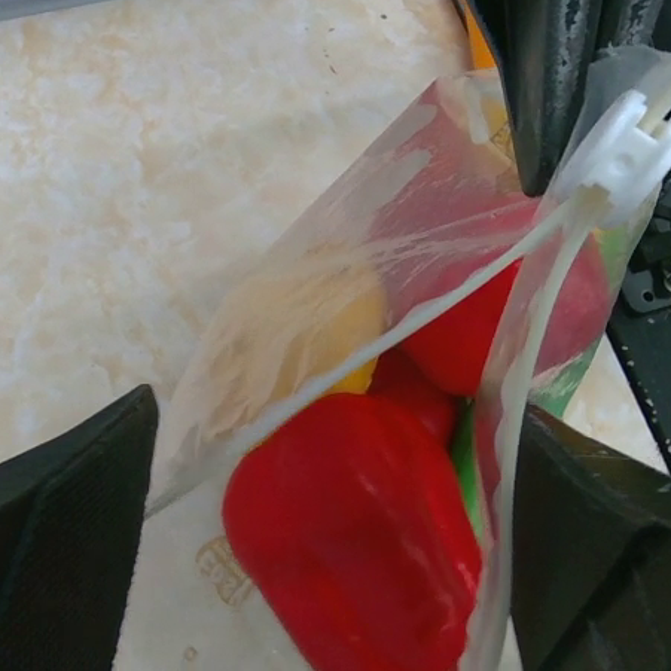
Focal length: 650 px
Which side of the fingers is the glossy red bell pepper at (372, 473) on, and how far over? The arm's lateral step to align the jaws with the glossy red bell pepper at (372, 473) is 1.5 cm right.
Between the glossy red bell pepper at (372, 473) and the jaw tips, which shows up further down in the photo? The glossy red bell pepper at (372, 473) is further down in the photo.
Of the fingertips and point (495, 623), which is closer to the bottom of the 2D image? Point (495, 623) is closer to the bottom edge than the fingertips.
